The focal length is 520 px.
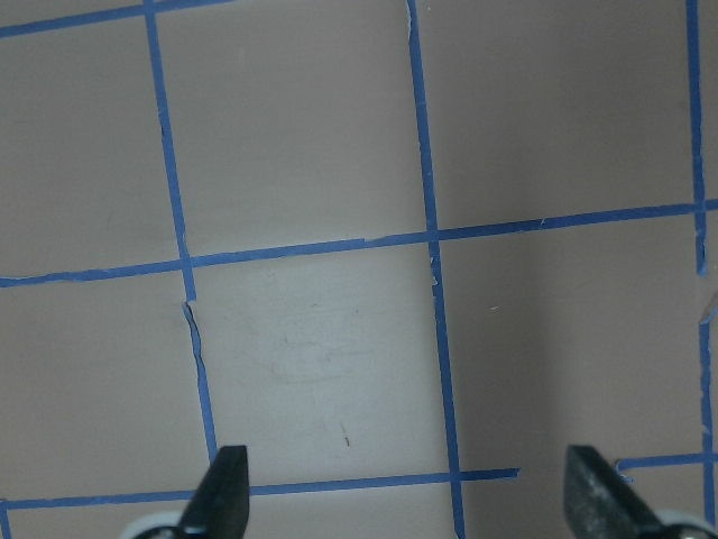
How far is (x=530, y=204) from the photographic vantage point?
1.562ft

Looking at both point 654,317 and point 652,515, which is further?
point 654,317

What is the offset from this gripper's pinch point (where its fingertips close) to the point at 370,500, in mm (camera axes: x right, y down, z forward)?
(-5, 174, 361)

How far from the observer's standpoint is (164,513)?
21.19 inches

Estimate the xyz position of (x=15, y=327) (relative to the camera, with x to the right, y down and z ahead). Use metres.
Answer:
(-0.353, 0.059, 0.523)

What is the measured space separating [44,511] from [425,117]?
1.851 ft

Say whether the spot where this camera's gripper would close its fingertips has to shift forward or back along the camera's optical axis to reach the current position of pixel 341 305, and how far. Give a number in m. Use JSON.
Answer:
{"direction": "forward", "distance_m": 0.338}

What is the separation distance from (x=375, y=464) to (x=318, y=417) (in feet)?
0.243

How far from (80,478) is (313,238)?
0.354m

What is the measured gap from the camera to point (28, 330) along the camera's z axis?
0.523 metres

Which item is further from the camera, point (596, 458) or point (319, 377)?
point (319, 377)

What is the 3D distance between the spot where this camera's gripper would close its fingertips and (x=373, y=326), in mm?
339

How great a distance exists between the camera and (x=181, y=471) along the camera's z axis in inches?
20.91

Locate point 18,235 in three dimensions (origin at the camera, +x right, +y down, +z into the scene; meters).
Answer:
(-0.341, -0.033, 0.511)

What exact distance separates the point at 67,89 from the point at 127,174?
9.6 cm

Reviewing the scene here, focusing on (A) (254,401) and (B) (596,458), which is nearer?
(B) (596,458)

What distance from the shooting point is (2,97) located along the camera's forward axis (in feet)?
1.622

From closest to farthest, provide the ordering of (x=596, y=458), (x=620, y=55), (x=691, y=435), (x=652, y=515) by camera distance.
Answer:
1. (x=652, y=515)
2. (x=596, y=458)
3. (x=620, y=55)
4. (x=691, y=435)

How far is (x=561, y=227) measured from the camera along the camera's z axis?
0.477 meters

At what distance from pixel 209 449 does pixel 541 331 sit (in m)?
0.349

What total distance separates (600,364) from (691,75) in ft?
0.886

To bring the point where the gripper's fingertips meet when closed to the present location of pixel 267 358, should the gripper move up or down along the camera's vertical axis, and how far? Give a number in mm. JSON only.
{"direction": "down", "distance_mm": 30}

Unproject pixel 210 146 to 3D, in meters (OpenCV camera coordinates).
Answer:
(-0.144, -0.115, 0.488)

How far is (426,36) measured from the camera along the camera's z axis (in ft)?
1.520

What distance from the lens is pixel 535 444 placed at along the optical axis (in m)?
0.504

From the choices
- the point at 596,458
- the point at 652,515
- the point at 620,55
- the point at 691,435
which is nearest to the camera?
the point at 652,515

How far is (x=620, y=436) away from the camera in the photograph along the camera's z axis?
1.632 feet
